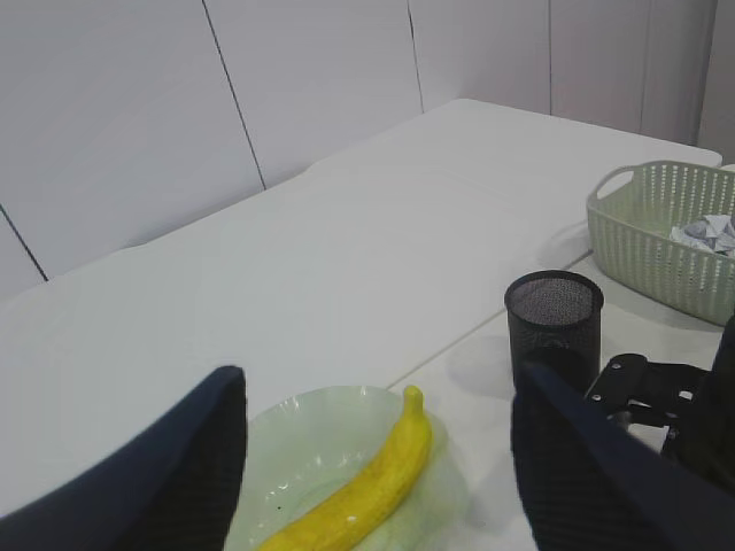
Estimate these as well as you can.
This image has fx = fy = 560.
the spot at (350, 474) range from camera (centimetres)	50.6
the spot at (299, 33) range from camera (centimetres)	100.3
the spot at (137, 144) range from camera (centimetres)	92.1
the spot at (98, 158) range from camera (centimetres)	89.6
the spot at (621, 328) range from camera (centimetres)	60.6
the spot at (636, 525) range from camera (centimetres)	6.8
